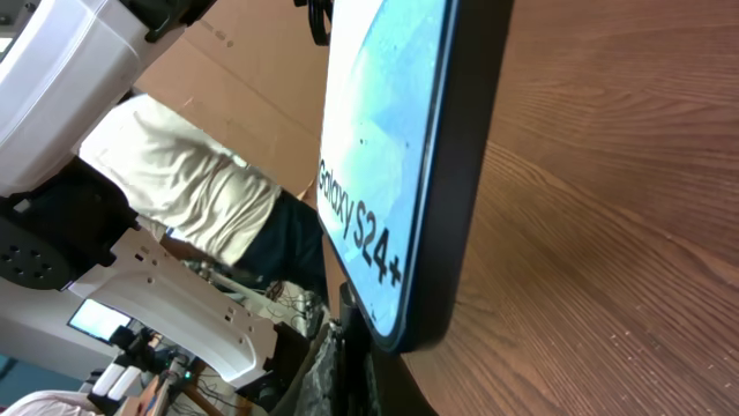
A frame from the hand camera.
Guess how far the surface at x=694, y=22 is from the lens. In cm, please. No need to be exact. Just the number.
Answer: 42
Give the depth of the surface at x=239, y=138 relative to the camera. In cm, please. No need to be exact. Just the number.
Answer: 87
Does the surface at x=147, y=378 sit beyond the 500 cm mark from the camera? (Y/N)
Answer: N.
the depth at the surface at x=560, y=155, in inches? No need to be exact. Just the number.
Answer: 18
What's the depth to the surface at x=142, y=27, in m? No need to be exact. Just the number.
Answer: 0.24
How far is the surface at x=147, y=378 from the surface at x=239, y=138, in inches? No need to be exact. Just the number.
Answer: 64
